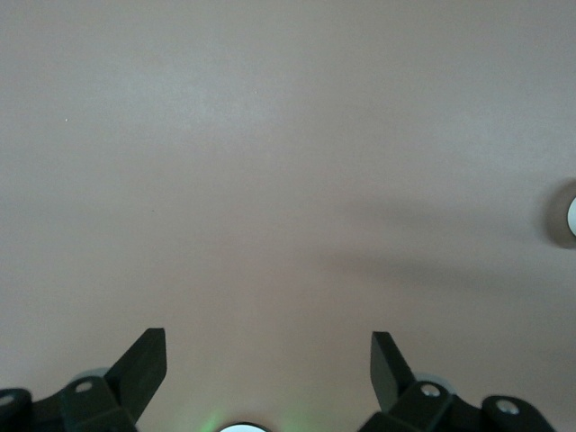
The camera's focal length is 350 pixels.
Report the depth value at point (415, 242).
I'd estimate 596 mm.
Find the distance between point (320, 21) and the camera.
540 mm.
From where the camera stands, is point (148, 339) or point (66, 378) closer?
Should be point (148, 339).
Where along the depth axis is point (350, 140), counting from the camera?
Estimated at 571 mm.
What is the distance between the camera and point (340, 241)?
Close to 602 mm.
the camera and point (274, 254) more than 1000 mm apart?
no
